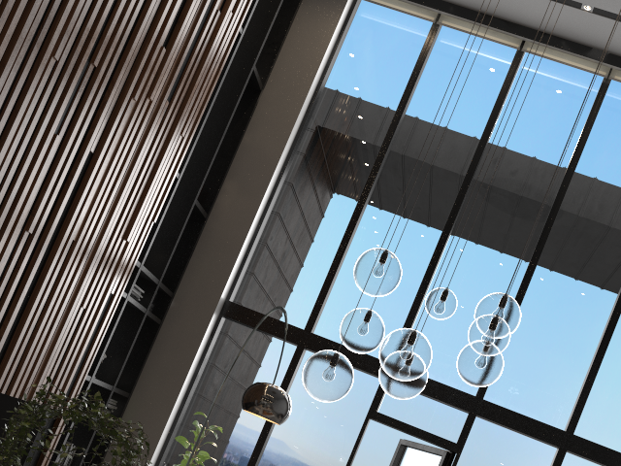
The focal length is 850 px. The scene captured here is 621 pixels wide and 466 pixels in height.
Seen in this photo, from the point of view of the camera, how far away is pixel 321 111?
8.81 m

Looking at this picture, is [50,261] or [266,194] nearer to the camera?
[50,261]

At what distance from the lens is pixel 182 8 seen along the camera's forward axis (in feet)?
20.3

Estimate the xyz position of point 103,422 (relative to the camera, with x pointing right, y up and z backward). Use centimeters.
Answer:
(-49, -44, -195)

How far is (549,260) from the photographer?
26.4 feet

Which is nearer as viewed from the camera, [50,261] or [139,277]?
[50,261]

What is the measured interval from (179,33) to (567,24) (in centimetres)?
390

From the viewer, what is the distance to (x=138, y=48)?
5738 millimetres

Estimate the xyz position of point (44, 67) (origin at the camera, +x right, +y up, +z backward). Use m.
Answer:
(-1.41, 0.85, -4.80)

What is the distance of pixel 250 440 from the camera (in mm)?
7816

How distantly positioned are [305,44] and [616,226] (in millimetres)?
3432

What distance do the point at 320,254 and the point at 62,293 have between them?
3.17 m

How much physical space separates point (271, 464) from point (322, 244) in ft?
7.14

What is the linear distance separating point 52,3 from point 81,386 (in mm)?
2842

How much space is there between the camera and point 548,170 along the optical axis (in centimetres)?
832

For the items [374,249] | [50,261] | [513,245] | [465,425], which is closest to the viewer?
[374,249]

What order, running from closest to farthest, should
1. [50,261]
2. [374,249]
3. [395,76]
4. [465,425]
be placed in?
[374,249], [50,261], [465,425], [395,76]

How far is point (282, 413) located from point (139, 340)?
320 cm

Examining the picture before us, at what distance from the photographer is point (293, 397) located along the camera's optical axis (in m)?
7.91

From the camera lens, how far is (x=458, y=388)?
7.74 meters

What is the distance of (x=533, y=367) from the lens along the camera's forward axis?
773cm

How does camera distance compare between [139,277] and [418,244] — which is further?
[418,244]

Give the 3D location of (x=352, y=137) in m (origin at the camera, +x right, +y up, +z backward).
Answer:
(0.41, 0.90, -8.68)
